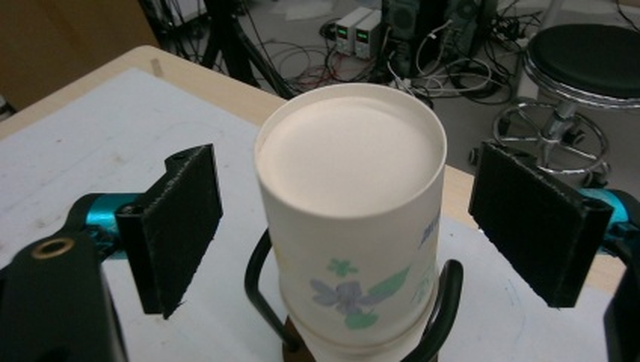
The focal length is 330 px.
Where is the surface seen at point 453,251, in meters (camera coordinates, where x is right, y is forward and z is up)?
(0.111, 0.271, -0.058)

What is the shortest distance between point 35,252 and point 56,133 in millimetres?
463

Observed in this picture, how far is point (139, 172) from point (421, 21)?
1308 millimetres

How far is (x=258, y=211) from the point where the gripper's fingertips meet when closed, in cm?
21.5

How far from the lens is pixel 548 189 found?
7.6cm

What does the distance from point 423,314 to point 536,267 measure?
61 mm

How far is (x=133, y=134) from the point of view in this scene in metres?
0.405

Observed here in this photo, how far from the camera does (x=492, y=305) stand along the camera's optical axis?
9.49 inches

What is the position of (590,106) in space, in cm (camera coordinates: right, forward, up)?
(60.9, 73.1, 16.7)

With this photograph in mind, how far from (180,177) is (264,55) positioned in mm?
1855

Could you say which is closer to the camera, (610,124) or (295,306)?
(295,306)

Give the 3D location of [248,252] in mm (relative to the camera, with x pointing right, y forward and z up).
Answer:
(-63, 288, -63)

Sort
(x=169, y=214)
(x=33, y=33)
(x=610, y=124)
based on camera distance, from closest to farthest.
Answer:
1. (x=169, y=214)
2. (x=610, y=124)
3. (x=33, y=33)

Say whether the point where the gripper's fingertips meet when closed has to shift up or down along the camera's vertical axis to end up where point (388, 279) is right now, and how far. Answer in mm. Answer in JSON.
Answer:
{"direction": "down", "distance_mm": 22}

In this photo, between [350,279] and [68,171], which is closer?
[350,279]

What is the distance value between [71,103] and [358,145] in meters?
0.521

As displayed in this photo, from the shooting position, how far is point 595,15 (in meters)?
1.629

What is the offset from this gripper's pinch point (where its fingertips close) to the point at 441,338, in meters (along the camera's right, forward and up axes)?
(0.035, 0.004, -0.050)

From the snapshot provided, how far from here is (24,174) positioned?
0.378m

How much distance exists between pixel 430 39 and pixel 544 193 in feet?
5.046

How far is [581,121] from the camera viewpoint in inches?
41.08

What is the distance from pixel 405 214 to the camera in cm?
8.3

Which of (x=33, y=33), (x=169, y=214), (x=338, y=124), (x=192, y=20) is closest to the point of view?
(x=169, y=214)

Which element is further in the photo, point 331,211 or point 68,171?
point 68,171

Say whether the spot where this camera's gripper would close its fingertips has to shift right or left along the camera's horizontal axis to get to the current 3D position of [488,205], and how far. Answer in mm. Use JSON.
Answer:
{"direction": "right", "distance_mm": 42}

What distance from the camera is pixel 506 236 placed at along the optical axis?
91 millimetres

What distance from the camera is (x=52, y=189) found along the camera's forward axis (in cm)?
35.9
